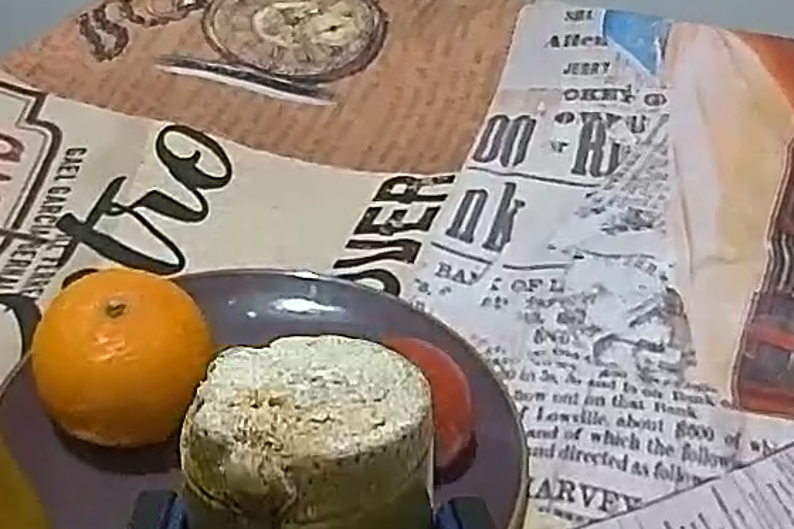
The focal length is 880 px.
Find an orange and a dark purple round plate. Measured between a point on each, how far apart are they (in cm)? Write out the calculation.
Orange: pixel (119, 351), depth ≈ 29.1 cm
Dark purple round plate: pixel (88, 485), depth ≈ 30.2 cm
Difference in the image plane ≈ 5.1 cm
Depth difference = 30.2 − 29.1 = 1.1 cm
Distance = √(difference in the image plane² + depth difference²) = √(5.1² + 1.1²) = 5.2 cm
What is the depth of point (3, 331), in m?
0.373
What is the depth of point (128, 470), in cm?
30.9
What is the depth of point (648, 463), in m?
0.301
